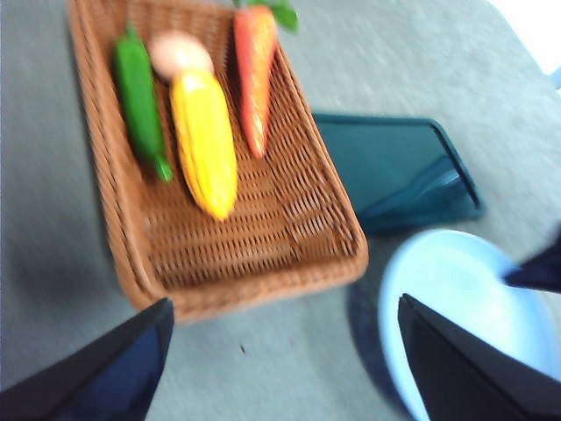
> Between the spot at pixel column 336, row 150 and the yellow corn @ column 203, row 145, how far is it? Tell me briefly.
~19.9 cm
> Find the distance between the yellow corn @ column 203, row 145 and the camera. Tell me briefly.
Approximately 32.1 cm.
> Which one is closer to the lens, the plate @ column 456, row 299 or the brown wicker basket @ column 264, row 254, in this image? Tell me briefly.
The brown wicker basket, it seems.
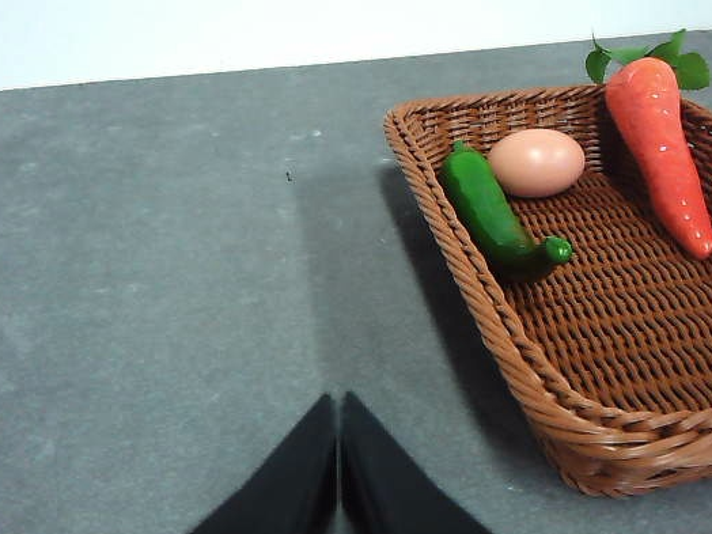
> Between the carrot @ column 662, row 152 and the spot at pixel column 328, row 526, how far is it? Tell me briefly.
~33.6 cm
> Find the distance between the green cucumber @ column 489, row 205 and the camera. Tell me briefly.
Approximately 34.5 cm.
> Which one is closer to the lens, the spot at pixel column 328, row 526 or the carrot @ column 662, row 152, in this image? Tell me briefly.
The spot at pixel column 328, row 526, it seems.
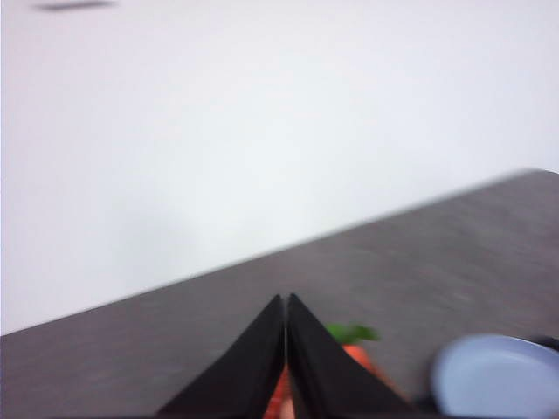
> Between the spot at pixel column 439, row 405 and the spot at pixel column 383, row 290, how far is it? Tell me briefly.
~23.7 cm
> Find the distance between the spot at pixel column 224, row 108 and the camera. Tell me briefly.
Approximately 68.2 cm.
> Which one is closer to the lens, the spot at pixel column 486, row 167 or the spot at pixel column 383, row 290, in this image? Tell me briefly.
The spot at pixel column 383, row 290, it seems.
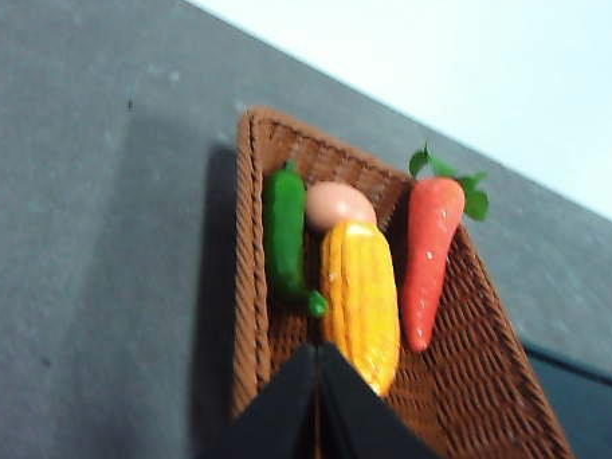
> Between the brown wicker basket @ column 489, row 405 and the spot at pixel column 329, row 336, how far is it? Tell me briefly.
~11.0 cm
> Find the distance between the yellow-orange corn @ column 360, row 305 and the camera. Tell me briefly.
Approximately 34.1 cm.
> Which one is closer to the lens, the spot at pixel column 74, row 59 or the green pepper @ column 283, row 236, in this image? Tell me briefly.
The green pepper @ column 283, row 236, it seems.
